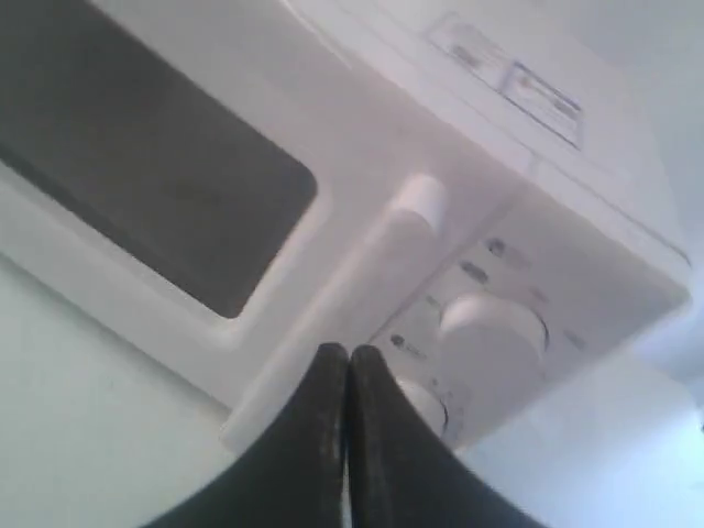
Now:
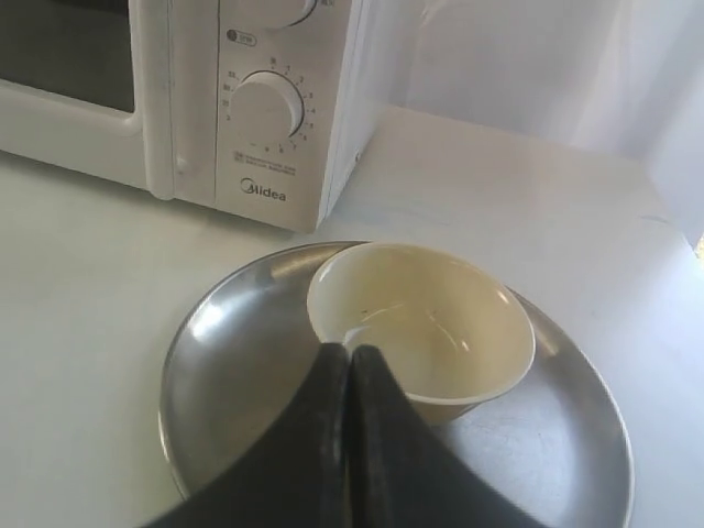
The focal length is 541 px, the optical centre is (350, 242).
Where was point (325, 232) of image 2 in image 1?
hidden
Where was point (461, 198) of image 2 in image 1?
[529, 428]
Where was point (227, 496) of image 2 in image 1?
on the gripper
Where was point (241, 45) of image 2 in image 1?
[403, 356]
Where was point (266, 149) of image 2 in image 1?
hidden
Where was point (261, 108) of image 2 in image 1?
hidden
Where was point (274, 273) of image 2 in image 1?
out of view
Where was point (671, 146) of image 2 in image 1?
out of view
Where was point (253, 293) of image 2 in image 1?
out of view
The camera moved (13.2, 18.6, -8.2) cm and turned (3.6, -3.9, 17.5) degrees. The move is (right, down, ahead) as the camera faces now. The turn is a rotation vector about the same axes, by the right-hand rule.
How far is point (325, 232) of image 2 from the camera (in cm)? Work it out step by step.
In image 1: hidden, so can't triangulate
Estimated depth ≈ 46.8 cm
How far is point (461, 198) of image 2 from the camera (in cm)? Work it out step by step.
In image 1: (529, 428)
Lens distortion: small
With the camera's turn undone = (529, 428) rotated by (-3.6, 3.9, -17.5) degrees = (631, 400)
Shift in y = 400 - 198 = 202 px
Pixels from centre = 400 - 242 = 158 px
Depth = (focal length * move down - pixels from centre * move ahead) / shift = (541 * 18.6 - 158 * (-8.2)) / 202 = (10062.6 - (-1295.6)) / 202 = 11358.2 / 202 = 56.2 cm
